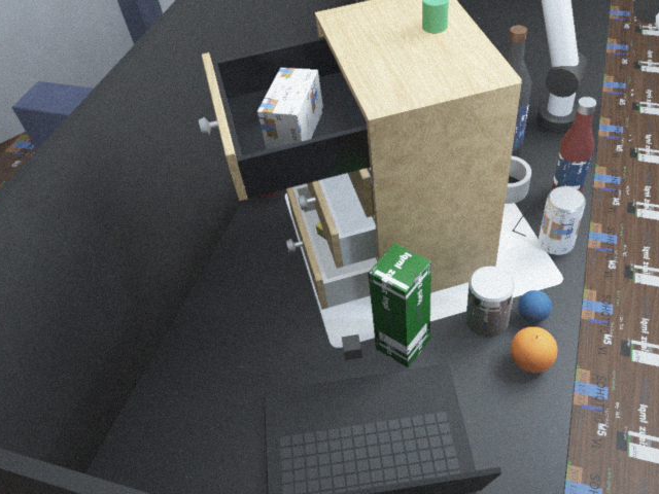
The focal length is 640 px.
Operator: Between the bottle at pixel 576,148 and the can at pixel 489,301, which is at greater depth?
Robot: The bottle lies farther out.
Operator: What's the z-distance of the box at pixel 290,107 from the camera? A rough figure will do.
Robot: Estimated at 92 centimeters.
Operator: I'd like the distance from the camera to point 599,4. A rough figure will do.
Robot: It's about 174 centimeters away.
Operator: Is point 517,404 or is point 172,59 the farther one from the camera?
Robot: My answer is point 172,59.
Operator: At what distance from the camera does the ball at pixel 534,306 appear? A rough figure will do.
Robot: About 106 centimeters.
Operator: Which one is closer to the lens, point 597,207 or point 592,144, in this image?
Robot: It's point 592,144.
